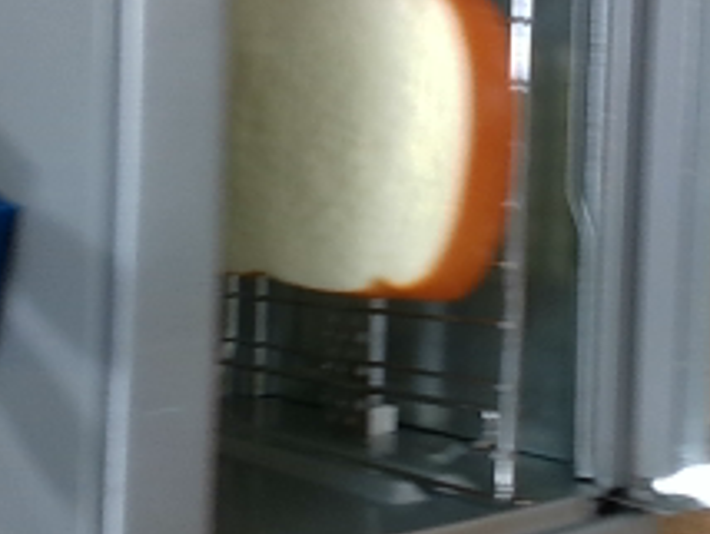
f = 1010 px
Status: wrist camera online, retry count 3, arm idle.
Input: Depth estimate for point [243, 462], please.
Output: From the lens, point [243, 462] is about 0.363 metres away.
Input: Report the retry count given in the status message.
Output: The retry count is 3.
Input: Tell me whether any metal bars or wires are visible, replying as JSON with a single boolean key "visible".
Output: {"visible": true}
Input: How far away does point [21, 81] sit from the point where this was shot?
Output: Seen from the camera, point [21, 81] lies at a depth of 0.276 metres.
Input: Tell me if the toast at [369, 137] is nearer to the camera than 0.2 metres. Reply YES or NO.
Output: NO
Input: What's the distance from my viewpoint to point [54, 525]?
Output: The z-distance from the camera to point [54, 525] is 0.267 metres.
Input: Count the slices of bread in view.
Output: One slice
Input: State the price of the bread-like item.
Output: Can't tell from the photo
